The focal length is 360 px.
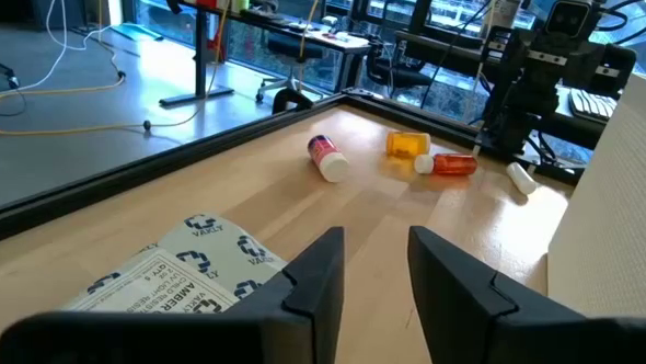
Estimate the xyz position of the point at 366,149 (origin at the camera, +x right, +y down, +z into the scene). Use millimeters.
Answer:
(77, -57, 624)

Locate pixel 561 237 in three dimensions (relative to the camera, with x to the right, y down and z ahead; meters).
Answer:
(0.274, 0.064, 0.393)

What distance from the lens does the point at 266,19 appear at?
230.9 cm

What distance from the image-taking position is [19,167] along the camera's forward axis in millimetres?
1871

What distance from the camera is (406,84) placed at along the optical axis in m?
2.83

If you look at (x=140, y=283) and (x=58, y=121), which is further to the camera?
(x=58, y=121)

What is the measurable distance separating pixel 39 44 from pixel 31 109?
1.62m

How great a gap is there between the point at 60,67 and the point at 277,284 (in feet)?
13.13

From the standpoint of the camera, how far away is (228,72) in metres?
3.85

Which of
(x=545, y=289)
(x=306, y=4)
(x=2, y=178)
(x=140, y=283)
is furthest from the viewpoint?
(x=306, y=4)

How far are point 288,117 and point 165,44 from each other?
4527 mm

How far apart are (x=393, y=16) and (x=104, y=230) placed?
3.53 metres

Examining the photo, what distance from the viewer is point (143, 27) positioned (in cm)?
466.7

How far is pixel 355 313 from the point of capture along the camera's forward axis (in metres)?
0.30

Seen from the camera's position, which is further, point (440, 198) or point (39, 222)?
point (440, 198)

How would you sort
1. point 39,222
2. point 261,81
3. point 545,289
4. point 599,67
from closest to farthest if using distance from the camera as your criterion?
point 39,222, point 545,289, point 599,67, point 261,81

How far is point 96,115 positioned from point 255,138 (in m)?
2.50

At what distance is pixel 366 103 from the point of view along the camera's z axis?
0.81 metres

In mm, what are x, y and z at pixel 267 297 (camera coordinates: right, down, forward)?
(-10, 21, 64)

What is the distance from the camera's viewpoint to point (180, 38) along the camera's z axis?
14.639ft

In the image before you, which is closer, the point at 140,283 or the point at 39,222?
the point at 140,283

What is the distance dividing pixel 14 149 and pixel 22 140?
0.12m

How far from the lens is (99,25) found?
14.219 feet
